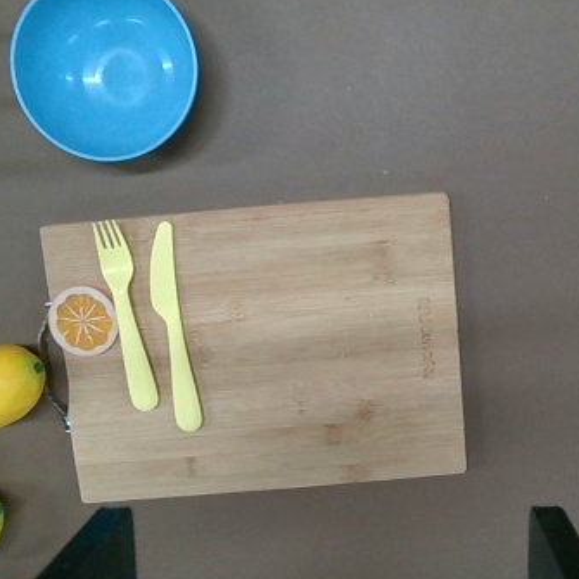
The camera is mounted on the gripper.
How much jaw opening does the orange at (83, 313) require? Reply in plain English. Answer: Something like 5.4 cm.
